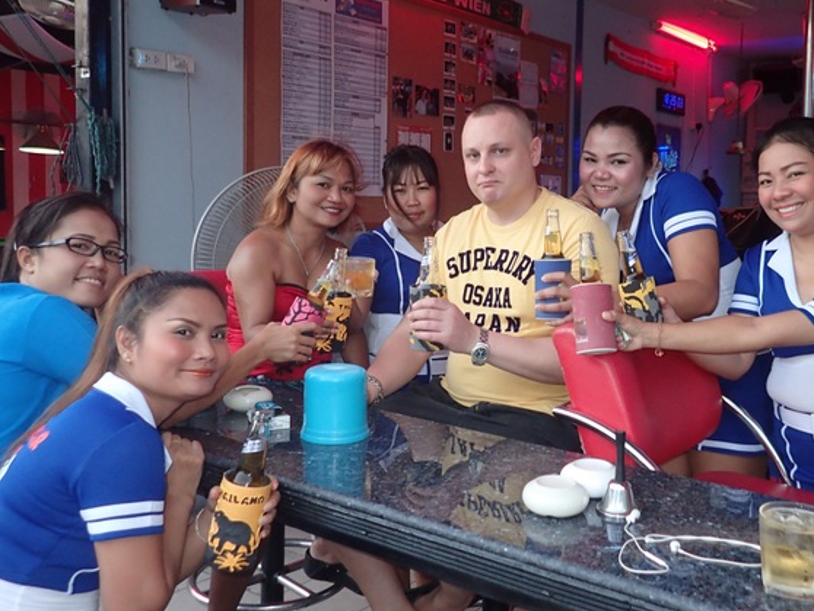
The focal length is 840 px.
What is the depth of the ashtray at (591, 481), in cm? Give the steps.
Edge pixels: (566, 464), (605, 494)
Real size ≈ 6.9 cm
Apparent size = √((605 − 566)² + (494 − 464)²) = 49 px
Distance = focal length × real size ÷ apparent size = 840 × 6.9 ÷ 49 = 118.3 cm
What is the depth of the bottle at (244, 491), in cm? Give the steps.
Edge pixels: (261, 409), (227, 573)
Real size ≈ 24.3 cm
Apparent size = √((261 − 227)² + (573 − 409)²) = 167 px
Distance = focal length × real size ÷ apparent size = 840 × 24.3 ÷ 167 = 122.2 cm
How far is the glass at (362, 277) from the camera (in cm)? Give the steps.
Edge pixels: (360, 256), (360, 299)
Real size ≈ 10.7 cm
Apparent size = 299 − 256 = 43 px
Distance = focal length × real size ÷ apparent size = 840 × 10.7 ÷ 43 = 209.0 cm
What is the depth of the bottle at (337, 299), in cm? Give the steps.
Edge pixels: (342, 247), (331, 351)
Real size ≈ 23.1 cm
Apparent size = √((342 − 331)² + (351 − 247)²) = 105 px
Distance = focal length × real size ÷ apparent size = 840 × 23.1 ÷ 105 = 184.8 cm
